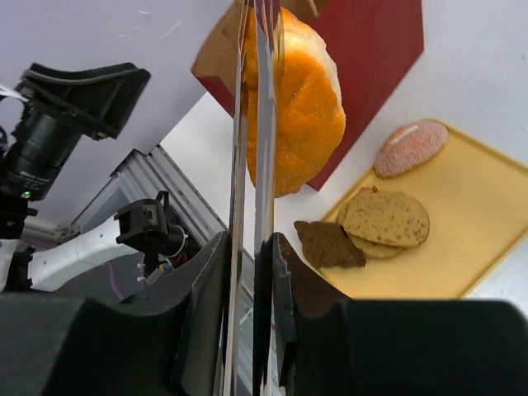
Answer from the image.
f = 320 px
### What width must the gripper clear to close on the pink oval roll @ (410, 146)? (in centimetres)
about 6.2 centimetres

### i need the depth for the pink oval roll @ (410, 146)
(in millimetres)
about 469 millimetres

